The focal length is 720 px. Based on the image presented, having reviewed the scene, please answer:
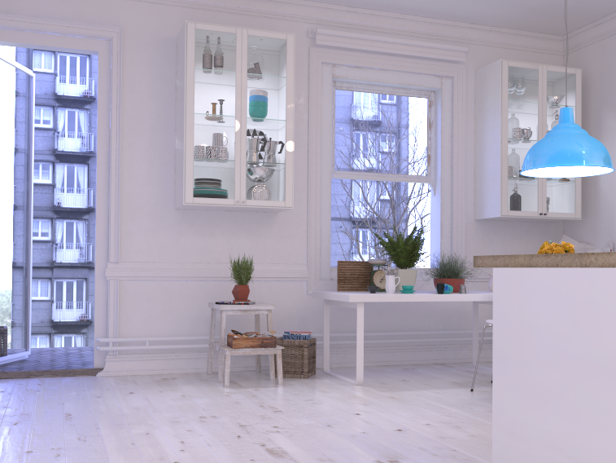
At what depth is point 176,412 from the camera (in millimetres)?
3917

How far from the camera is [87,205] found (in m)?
8.48

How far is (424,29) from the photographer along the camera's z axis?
20.5 ft

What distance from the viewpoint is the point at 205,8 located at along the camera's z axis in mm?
5629

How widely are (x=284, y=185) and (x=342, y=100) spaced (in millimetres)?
1188

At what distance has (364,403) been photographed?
4.21 m

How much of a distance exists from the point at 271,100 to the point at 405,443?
116 inches

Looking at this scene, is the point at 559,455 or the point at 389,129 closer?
the point at 559,455

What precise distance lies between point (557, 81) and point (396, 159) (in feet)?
4.99

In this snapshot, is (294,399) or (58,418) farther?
(294,399)

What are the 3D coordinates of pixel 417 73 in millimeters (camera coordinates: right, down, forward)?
(939, -1354, 6264)

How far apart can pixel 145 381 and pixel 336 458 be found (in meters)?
2.37

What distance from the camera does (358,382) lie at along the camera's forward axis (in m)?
4.87

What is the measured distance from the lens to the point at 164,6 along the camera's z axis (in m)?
5.53

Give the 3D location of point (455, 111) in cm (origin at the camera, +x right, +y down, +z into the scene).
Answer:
(128, -104, 633)

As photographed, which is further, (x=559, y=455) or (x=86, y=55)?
(x=86, y=55)

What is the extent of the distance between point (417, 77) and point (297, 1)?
123 cm

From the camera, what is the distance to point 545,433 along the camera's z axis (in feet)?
7.60

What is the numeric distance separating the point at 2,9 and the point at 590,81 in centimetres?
480

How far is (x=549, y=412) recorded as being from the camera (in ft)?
7.55

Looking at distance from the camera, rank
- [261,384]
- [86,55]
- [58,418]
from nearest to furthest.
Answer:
[58,418] → [261,384] → [86,55]

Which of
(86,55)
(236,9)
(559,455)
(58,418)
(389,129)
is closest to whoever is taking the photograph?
(559,455)

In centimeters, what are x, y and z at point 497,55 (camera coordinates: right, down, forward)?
(169, -157, 650)
